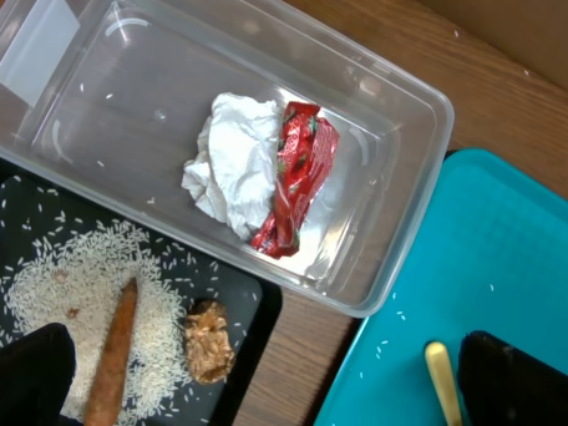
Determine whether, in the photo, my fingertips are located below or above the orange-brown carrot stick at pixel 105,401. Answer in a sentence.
In the photo, the fingertips are above the orange-brown carrot stick at pixel 105,401.
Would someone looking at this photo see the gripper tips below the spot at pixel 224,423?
No.
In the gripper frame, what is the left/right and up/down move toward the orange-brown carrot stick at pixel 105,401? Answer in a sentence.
To center the orange-brown carrot stick at pixel 105,401 on the tool axis, the gripper moves 5.2 inches left and 8.6 inches down.
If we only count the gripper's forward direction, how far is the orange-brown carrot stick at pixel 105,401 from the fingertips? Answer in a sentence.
Ignoring sideways offset, the orange-brown carrot stick at pixel 105,401 is ahead of the fingertips along the approach axis by 6.0 inches.
